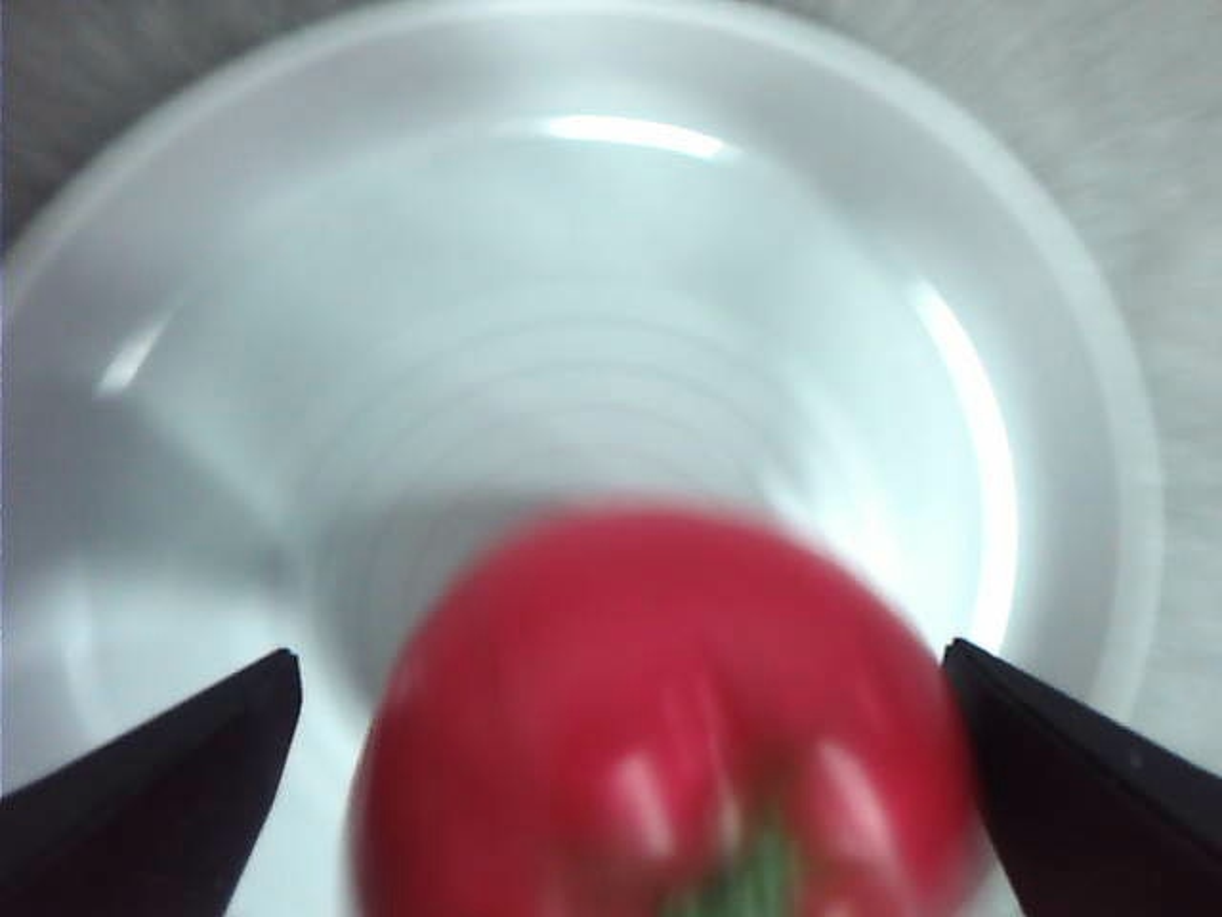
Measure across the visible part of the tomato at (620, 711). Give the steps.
Real size ≈ 7.6 cm
Edges: (379, 711), (955, 711)
Apparent size = 955 − 379 = 576 px
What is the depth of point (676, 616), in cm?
11.0
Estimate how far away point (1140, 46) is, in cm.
14.3
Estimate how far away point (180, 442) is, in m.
0.131
